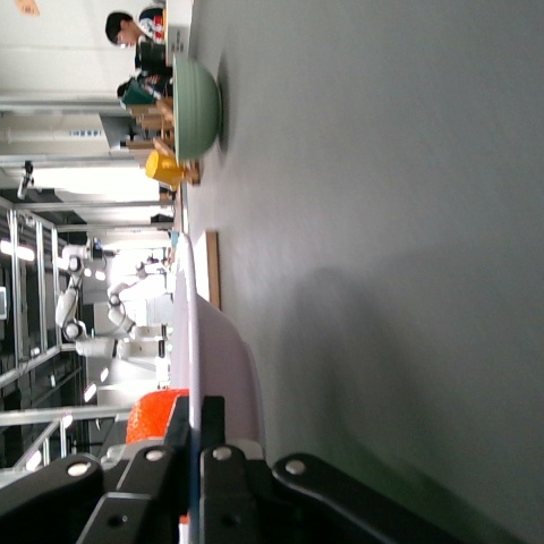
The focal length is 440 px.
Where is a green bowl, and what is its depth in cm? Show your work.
Pixel: (197, 96)
Endpoints: (197, 61), (197, 158)
Size in the image = 158 - 61 = 97 px
Actual size: about 11.7 cm
Depth = focal length * actual size / size in the image = 440 * 11.7 / 97 = 53.1 cm
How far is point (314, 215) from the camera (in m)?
0.219
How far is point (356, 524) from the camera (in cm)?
9.0
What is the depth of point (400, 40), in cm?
13.3
